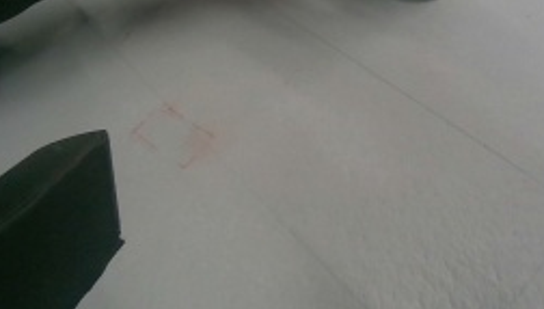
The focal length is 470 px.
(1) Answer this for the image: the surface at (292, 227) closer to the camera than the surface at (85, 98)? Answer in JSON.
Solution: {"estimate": true}
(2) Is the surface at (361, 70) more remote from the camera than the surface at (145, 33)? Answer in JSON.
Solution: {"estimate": false}
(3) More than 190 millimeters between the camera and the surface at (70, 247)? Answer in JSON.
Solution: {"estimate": false}
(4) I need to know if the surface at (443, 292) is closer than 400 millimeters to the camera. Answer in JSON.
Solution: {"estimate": true}
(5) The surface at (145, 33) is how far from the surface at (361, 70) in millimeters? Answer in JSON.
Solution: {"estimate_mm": 146}
